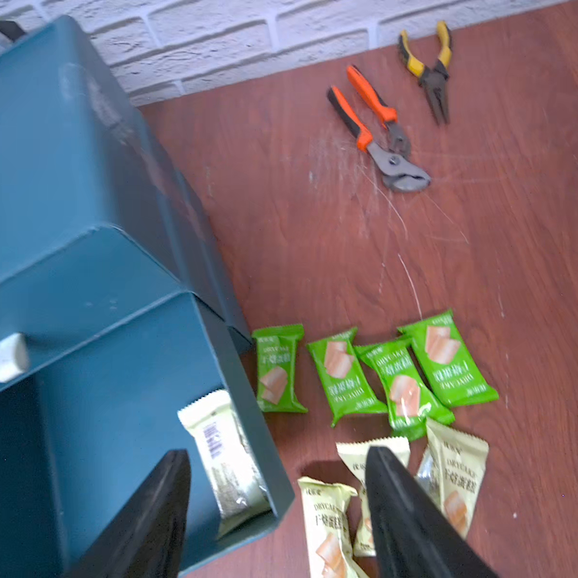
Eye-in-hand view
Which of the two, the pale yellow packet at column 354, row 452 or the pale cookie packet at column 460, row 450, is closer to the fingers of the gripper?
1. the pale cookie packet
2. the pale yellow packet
2
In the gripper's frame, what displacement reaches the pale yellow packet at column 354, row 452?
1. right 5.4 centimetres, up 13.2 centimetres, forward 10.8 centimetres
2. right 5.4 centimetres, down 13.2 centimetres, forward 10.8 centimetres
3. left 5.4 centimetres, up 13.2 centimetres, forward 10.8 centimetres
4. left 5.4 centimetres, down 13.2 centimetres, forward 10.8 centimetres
2
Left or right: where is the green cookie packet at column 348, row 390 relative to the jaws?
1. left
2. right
2
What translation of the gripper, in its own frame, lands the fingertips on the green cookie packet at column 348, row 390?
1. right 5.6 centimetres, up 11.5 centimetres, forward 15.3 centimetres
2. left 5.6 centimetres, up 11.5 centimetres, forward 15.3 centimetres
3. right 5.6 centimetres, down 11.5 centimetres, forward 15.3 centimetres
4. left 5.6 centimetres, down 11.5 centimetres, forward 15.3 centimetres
3
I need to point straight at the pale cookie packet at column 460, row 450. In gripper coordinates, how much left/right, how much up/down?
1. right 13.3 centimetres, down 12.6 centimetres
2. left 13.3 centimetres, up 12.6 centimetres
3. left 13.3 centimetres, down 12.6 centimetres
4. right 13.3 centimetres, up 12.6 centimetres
1
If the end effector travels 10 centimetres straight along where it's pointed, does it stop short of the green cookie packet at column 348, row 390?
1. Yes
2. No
1
